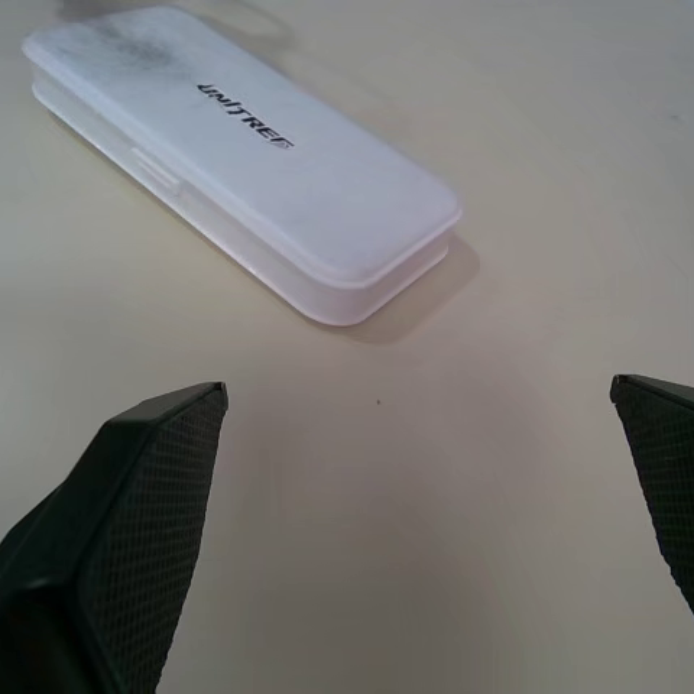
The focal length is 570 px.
At full length, the box at 247,151 measures close to 18 centimeters.
